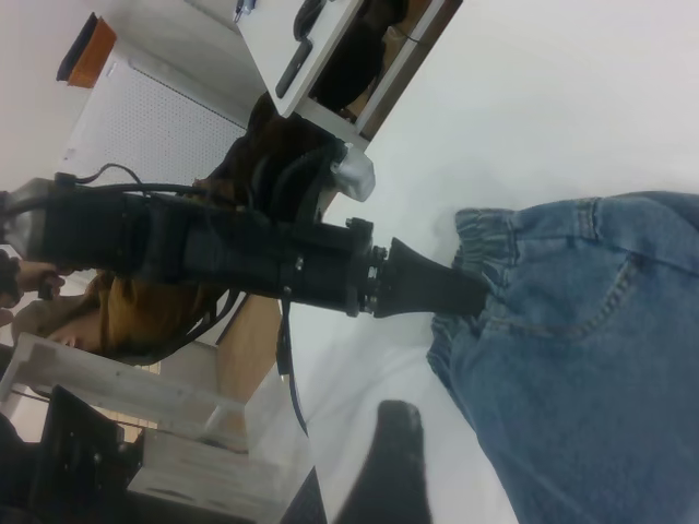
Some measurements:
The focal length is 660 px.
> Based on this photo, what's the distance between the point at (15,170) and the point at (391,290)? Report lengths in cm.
212.6
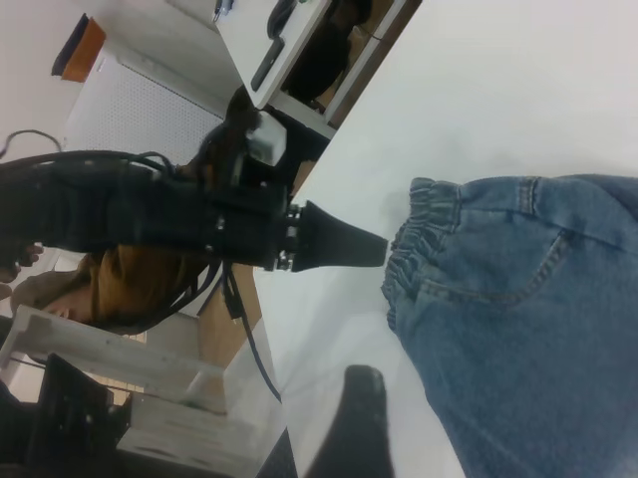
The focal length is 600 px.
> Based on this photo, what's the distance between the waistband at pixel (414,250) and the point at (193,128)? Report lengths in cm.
169.2
